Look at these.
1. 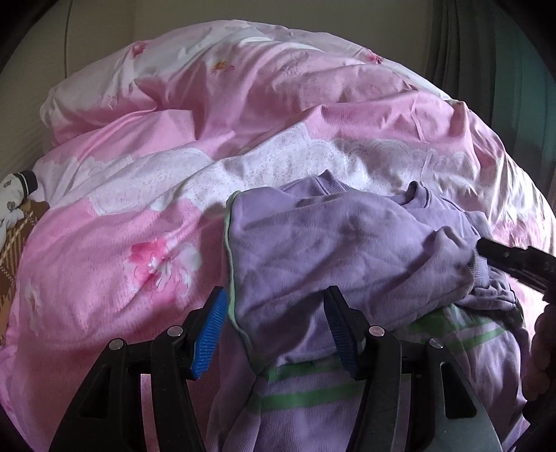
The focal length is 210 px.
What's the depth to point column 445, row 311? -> 121 millimeters.
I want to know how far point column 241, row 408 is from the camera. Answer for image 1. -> 87 millimeters.
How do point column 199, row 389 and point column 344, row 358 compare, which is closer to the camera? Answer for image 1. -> Point column 344, row 358.
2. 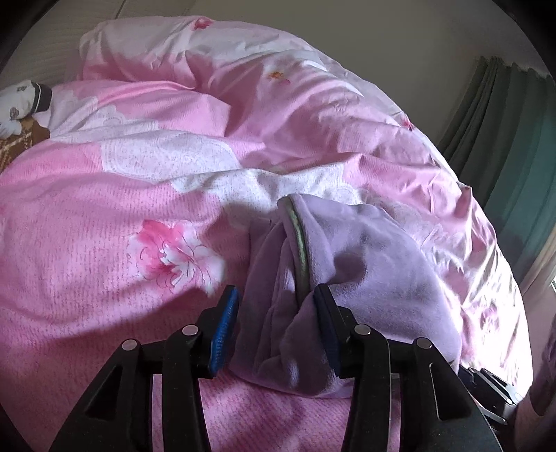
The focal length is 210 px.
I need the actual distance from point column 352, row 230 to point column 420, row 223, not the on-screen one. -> 206 millimeters.
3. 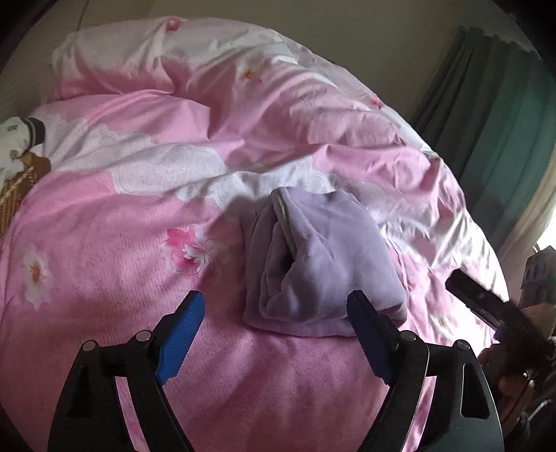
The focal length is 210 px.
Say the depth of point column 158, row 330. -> 74 millimeters.
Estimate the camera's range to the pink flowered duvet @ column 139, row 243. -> 164 millimeters.
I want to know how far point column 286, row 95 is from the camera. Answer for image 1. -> 287 millimeters.
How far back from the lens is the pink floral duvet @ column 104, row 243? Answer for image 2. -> 99 millimeters.
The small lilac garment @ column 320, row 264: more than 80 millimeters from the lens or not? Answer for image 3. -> Yes.
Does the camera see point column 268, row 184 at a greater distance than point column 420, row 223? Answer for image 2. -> No.
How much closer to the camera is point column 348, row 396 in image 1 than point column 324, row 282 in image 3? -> 68 millimeters.
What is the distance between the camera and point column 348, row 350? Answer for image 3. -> 183 millimeters.
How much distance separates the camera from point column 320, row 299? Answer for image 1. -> 126 millimeters.
